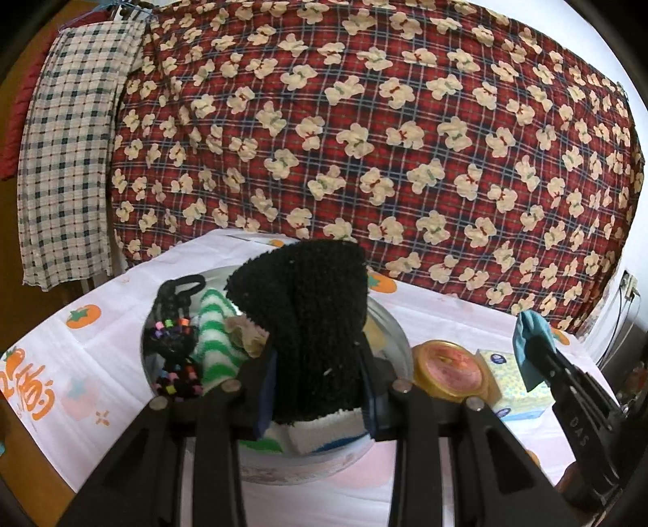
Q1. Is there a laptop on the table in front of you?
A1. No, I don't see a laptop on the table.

Q2. how far is the spot at pixel (388, 324) from point (398, 145) in real life
[centimeters]
A2. 35.6 cm.

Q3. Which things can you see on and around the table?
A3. A bowl of mixed items, a fuzzy black cloth, a green-and-white striped cloth, beaded black bands, a round brownish container, a small box, a white patterned tablecloth, teddy bear fabric and checked fabric

Q4. I need the actual distance from the green-striped cloth at pixel (215, 344) to the fuzzy black cloth at pixel (312, 320), not the on-screen one. [centimeters]
A4. 12.5 cm.

Q5. Need the camera-distance difference: point (479, 101) minus the spot at pixel (388, 324). [centimeters]
A5. 5.2 cm.

Q6. How far is the fuzzy black cloth at pixel (312, 320) from me, looking through this camera? [centimeters]
A6. 11.5 cm.

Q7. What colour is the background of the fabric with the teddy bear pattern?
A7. Dark red

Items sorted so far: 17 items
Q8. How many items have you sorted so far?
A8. I have sorted 17 items so far.

